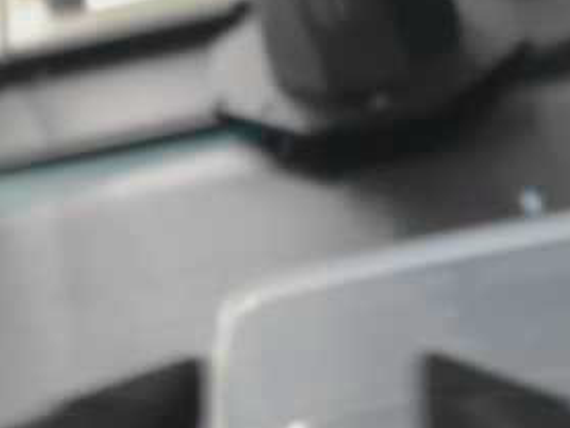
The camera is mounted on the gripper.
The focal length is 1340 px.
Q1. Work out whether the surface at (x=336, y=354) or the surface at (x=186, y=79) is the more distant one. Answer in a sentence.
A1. The surface at (x=186, y=79) is further away.

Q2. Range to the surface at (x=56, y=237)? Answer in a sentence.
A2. The depth is 78.1 cm.

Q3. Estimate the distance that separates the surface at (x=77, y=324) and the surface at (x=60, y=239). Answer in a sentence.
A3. They're about 8.2 cm apart.

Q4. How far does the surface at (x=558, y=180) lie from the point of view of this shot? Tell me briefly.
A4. Estimated at 71.9 cm.

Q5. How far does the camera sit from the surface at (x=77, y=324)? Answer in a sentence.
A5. That's 71.1 cm.

